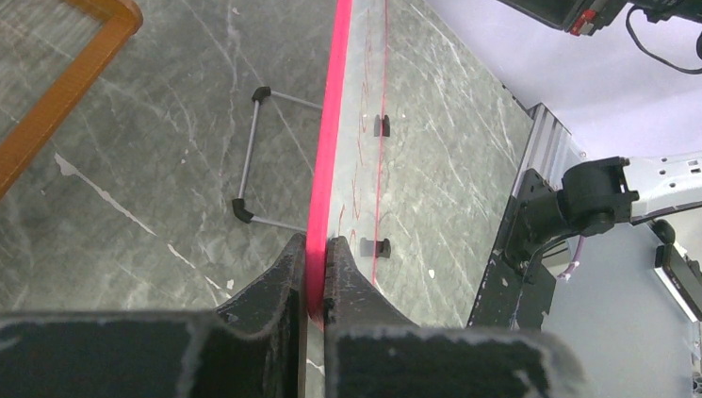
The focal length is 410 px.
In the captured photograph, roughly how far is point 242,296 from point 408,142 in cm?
48.2

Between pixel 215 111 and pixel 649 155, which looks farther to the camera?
pixel 649 155

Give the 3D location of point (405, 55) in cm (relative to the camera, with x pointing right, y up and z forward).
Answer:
(8.3, 21.8, 61.6)

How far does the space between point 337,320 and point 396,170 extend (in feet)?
1.49

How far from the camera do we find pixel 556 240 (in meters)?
0.59

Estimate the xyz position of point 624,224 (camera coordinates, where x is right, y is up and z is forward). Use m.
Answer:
(0.542, -0.051, 0.816)

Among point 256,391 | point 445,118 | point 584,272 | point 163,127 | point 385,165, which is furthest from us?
point 584,272

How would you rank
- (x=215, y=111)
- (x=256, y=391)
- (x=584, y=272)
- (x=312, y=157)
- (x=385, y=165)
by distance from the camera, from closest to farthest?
(x=256, y=391), (x=215, y=111), (x=312, y=157), (x=385, y=165), (x=584, y=272)

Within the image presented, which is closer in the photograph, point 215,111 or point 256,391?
point 256,391

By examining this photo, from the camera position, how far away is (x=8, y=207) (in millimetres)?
285

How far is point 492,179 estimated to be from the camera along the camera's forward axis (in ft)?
2.06

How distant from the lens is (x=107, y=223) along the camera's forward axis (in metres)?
0.32

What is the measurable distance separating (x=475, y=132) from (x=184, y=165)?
45.4 centimetres

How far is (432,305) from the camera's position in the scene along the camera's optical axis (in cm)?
47.7

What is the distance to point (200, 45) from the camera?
42.0 cm

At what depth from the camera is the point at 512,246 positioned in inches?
22.87

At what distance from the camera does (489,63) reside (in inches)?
30.88

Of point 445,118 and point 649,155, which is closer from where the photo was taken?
point 445,118

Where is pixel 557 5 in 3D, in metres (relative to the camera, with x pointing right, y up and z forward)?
(0.150, 0.141, 0.296)

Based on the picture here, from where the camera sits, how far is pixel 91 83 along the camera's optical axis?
336 millimetres

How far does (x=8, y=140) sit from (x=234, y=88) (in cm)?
20.2

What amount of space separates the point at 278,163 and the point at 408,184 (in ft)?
0.59

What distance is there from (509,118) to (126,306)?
652 millimetres
